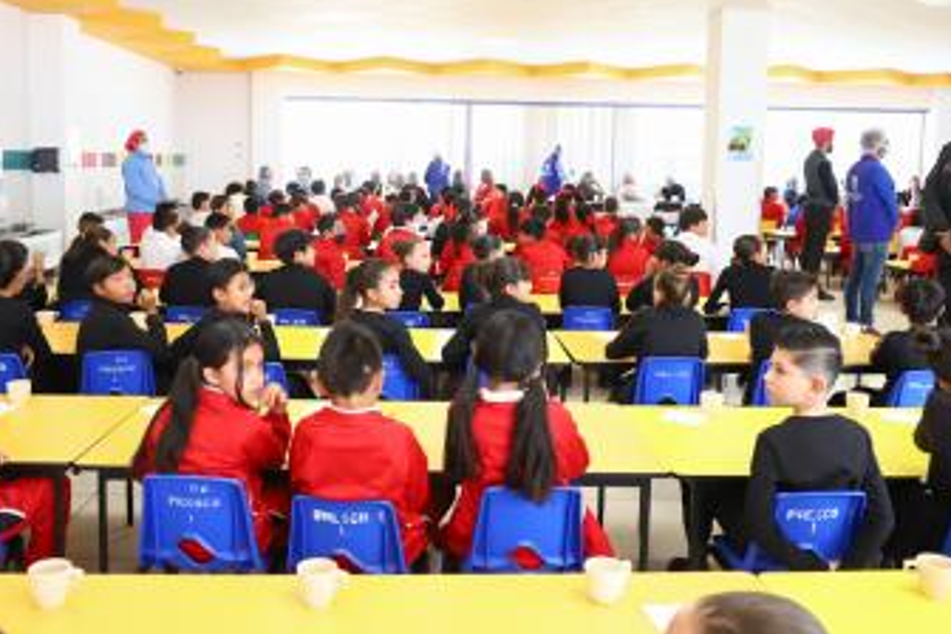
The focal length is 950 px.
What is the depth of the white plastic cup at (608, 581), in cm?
178.7
